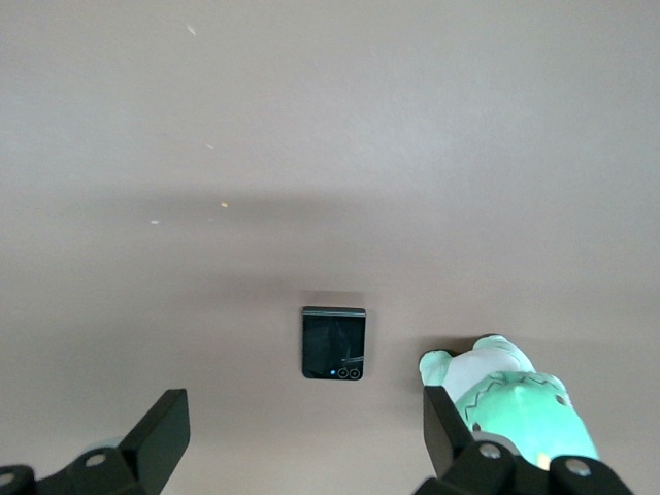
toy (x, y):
x=512, y=401
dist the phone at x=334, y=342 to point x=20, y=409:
405 mm.
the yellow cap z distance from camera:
Not in frame.
